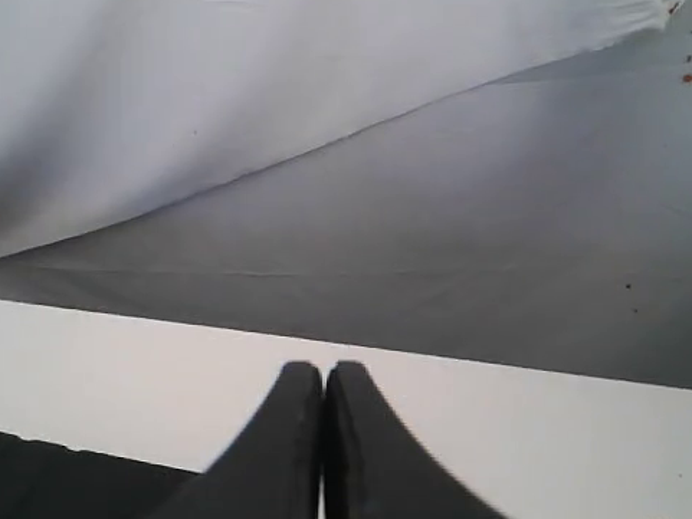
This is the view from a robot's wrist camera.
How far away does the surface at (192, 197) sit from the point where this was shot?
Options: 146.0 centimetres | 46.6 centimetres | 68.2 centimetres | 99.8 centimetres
99.8 centimetres
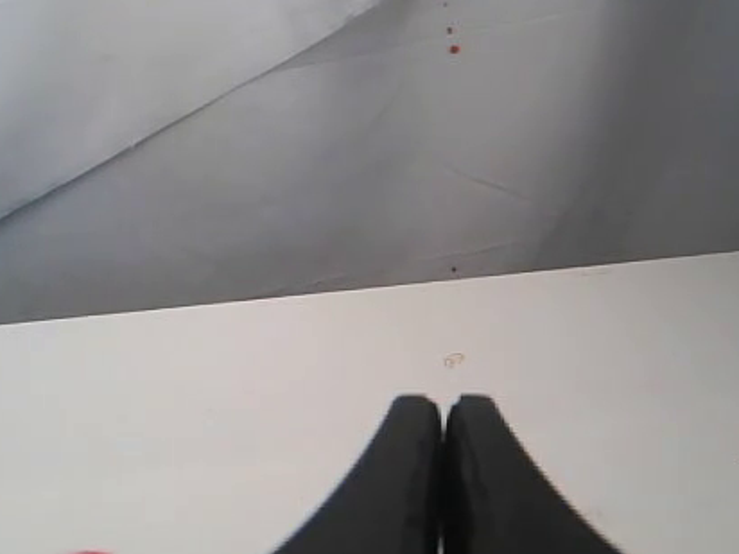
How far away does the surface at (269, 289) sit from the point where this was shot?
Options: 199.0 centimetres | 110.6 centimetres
110.6 centimetres
